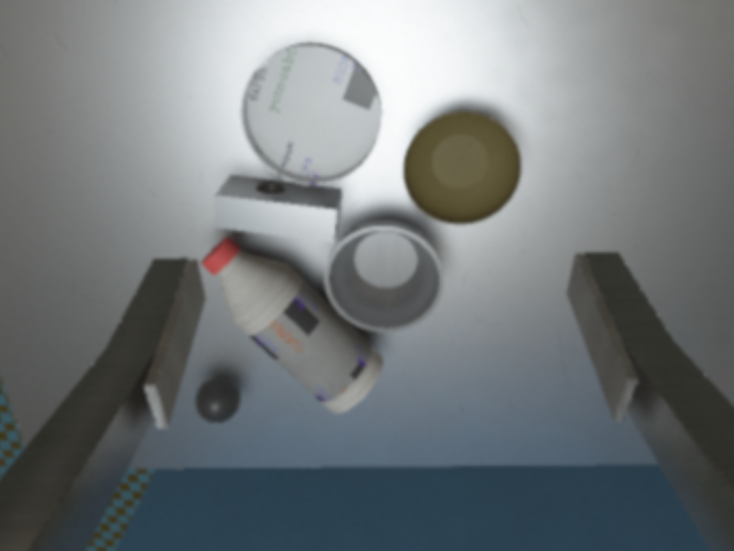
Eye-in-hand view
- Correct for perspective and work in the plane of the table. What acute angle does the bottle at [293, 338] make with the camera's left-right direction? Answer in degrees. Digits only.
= 48
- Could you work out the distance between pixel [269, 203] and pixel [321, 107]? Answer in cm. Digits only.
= 8.1
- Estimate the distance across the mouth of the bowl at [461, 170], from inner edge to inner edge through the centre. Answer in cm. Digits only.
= 8.5
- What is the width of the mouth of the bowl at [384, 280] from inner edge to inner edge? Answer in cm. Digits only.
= 8.5
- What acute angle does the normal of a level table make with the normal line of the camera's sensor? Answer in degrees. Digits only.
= 28
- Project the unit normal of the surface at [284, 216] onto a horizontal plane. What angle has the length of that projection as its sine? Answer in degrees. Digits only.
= 0
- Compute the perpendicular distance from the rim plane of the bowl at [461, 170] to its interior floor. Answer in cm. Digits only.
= 2.0
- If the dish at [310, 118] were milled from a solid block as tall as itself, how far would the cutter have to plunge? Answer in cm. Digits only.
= 1.4
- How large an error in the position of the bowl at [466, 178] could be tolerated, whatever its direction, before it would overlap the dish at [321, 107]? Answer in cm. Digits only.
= 2.1
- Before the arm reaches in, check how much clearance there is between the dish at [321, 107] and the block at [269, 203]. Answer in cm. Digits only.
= 0.6
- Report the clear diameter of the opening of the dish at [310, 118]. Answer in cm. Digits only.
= 10.0
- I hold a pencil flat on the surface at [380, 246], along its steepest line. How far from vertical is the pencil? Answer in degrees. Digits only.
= 90
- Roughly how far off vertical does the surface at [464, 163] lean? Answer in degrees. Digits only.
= 90
